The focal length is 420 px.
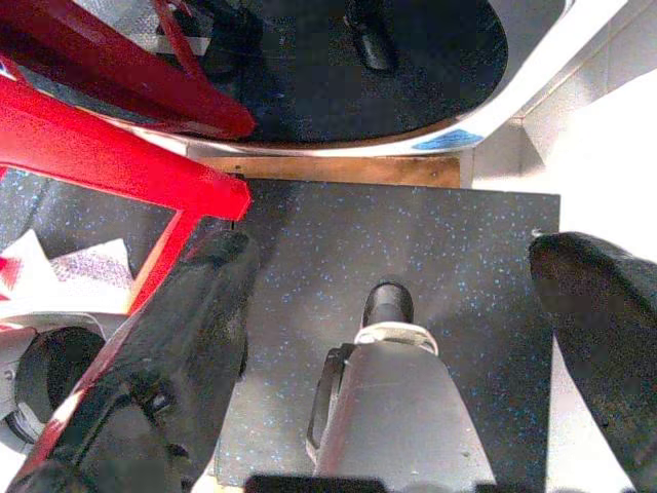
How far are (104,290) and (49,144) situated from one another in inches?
15.62

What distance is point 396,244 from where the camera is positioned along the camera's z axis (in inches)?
25.09

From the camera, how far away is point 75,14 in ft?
1.192

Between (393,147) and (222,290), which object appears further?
(393,147)

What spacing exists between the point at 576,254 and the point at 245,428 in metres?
0.670

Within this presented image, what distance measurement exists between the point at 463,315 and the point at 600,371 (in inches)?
22.64

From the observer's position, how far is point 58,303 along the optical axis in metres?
0.705

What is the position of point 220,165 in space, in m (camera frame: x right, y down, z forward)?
(-0.200, -0.138, 0.750)

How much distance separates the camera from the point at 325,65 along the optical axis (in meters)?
0.620

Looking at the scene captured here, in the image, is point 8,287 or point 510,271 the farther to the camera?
point 8,287

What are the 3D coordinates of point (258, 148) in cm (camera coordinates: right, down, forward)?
(-11.6, -15.1, 66.7)

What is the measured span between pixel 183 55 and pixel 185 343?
58.9 cm

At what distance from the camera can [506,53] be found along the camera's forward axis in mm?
309

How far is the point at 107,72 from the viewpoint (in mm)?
415

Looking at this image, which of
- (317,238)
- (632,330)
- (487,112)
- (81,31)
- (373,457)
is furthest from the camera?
(317,238)

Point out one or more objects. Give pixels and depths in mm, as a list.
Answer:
- speckled dark floor [431,235]: 632 mm

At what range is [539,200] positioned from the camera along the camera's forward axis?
24.40 inches

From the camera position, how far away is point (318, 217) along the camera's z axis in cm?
65.4
